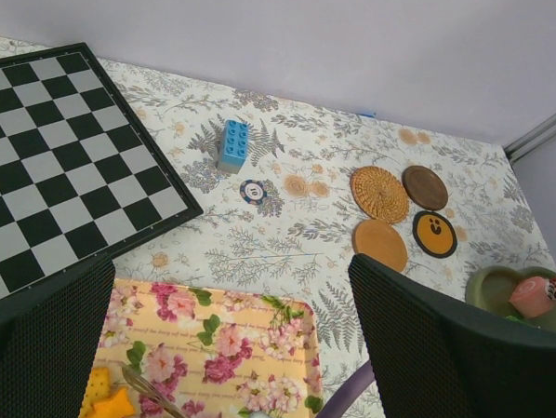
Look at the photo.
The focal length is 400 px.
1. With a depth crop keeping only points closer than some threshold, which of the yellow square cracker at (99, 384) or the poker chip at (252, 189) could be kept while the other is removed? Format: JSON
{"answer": "the yellow square cracker"}
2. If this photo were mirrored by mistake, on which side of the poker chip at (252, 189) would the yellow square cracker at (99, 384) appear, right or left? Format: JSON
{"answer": "right"}
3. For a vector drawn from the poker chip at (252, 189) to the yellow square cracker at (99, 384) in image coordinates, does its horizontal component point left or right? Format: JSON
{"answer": "left"}
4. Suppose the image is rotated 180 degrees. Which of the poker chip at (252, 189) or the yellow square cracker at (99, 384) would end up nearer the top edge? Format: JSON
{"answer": "the yellow square cracker"}
